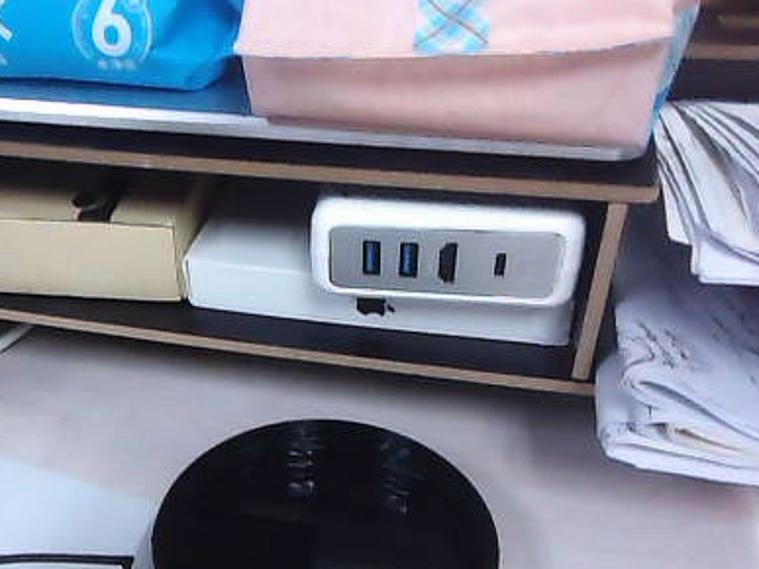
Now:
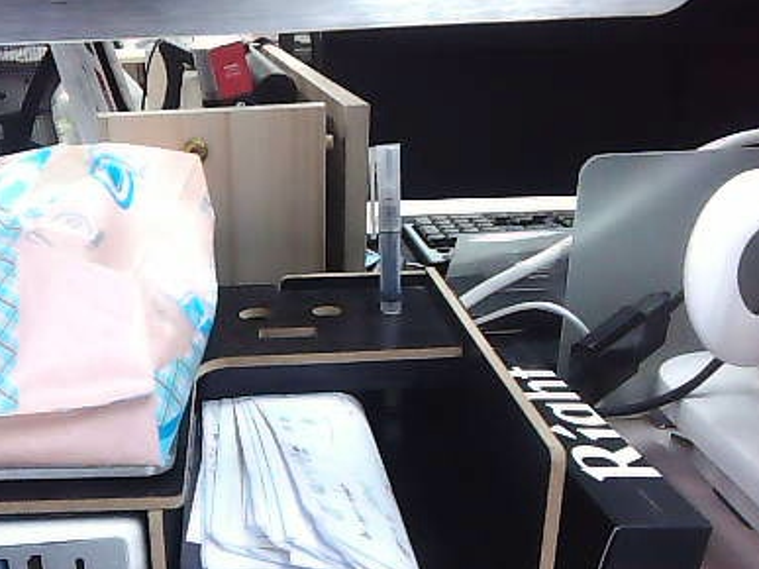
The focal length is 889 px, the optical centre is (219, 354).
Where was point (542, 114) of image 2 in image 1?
out of view
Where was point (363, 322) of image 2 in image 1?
out of view
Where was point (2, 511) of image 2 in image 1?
[427, 185]
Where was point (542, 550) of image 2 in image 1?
out of view
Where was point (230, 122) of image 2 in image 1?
out of view
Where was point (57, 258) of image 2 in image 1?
out of view
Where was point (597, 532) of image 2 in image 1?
out of view
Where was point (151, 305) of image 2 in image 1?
out of view
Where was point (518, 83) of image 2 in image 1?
out of view
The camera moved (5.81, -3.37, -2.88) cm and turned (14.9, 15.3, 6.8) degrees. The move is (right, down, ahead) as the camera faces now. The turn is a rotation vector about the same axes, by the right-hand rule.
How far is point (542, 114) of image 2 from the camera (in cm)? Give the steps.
In image 1: out of view, so can't triangulate
Depth ≈ 66.8 cm
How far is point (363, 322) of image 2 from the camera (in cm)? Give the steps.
In image 1: out of view, so can't triangulate
Depth ≈ 41.8 cm
